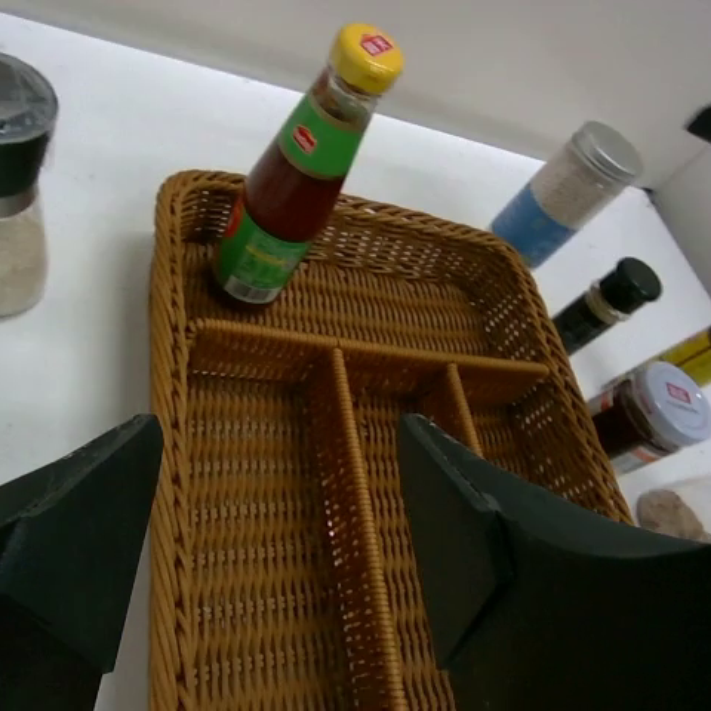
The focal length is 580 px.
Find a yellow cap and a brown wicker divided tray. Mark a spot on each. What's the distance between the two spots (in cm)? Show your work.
Yellow cap: at (366, 58), depth ≈ 24.8 cm
Brown wicker divided tray: at (286, 603), depth ≈ 30.6 cm
Gap across the image ≈ 26.2 cm
Depth gap = 30.6 − 24.8 = 5.8 cm
Total distance = √(gap across the image² + depth gap²) = √(26.2² + 5.8²) = 26.8 cm
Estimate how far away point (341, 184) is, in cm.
30.8
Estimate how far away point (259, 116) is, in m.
0.532
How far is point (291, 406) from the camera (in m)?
0.371
